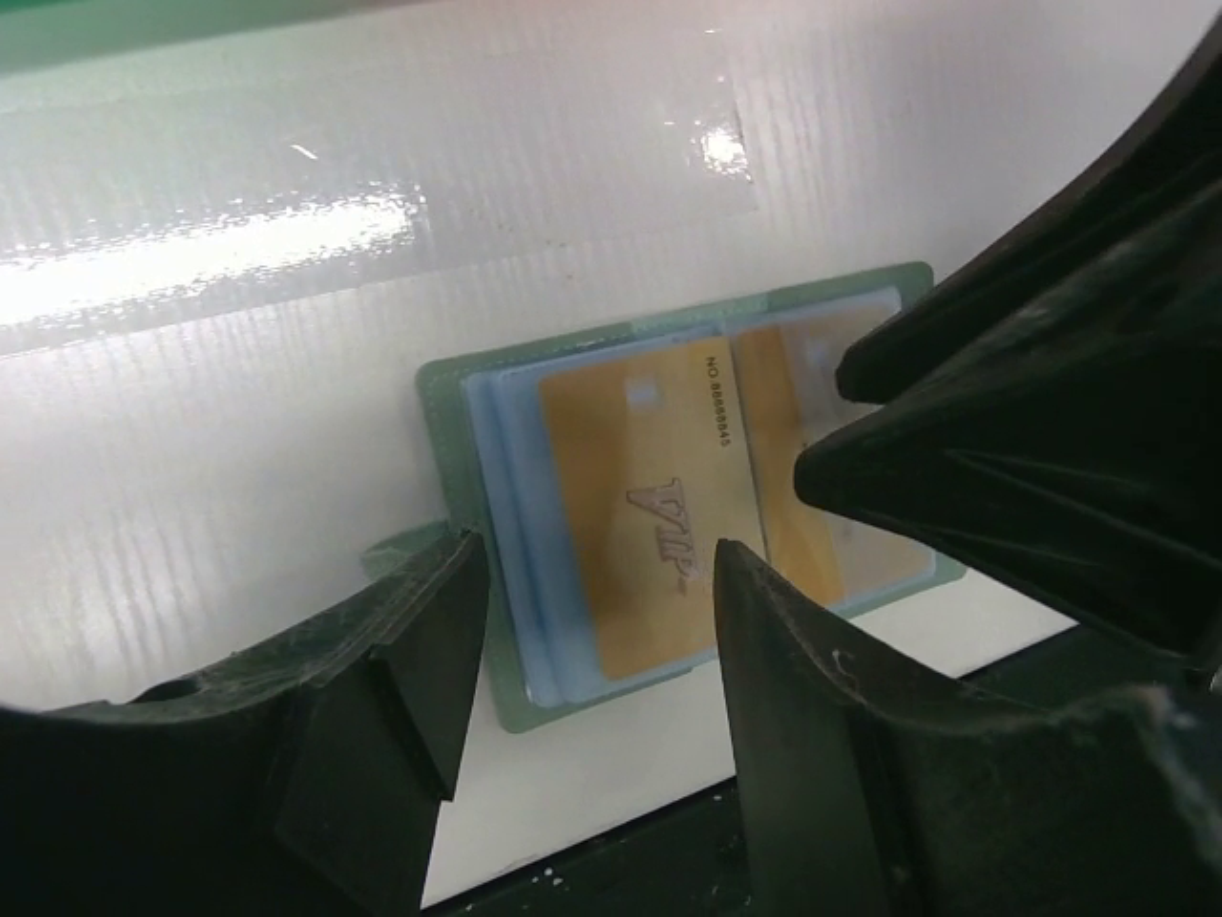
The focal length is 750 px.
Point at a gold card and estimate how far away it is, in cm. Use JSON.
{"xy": [646, 438], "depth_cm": 20.6}
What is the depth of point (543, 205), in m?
0.191
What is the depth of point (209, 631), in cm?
18.0
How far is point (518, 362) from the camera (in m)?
0.194
